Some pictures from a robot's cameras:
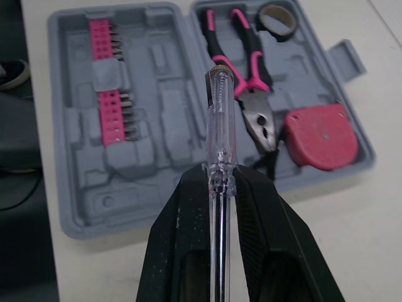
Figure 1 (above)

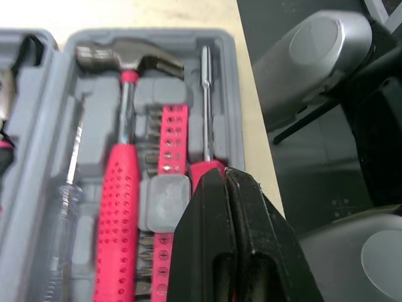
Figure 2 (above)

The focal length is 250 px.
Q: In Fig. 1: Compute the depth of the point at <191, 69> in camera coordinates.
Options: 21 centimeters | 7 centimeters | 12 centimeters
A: 21 centimeters
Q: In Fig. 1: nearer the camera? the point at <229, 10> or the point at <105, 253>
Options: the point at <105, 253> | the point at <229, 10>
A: the point at <105, 253>
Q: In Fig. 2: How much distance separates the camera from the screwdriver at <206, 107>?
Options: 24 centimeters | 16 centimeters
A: 16 centimeters
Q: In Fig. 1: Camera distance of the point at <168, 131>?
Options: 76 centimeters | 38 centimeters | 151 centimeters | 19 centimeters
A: 19 centimeters
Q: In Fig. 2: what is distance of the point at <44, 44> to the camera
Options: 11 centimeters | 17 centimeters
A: 17 centimeters
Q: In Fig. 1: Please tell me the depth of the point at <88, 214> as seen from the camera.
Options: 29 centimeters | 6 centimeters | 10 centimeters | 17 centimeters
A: 17 centimeters
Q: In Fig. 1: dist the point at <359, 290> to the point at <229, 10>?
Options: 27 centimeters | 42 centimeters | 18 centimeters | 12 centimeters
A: 27 centimeters
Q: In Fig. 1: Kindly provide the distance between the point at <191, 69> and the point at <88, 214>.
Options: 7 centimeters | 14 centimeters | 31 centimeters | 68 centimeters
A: 14 centimeters
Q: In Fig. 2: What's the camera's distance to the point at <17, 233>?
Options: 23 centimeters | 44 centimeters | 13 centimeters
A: 13 centimeters
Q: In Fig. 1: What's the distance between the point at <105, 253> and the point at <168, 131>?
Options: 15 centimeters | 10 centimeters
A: 10 centimeters
